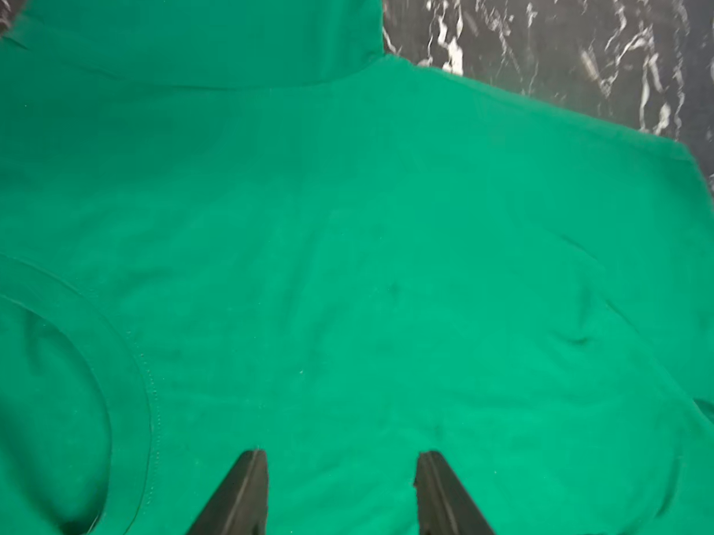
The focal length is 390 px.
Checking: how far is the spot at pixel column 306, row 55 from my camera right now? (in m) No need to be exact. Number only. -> 0.23
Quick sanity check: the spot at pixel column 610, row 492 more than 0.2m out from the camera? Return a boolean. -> true
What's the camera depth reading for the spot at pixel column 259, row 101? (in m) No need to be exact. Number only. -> 0.22
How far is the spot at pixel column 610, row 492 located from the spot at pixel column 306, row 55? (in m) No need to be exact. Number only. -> 0.38
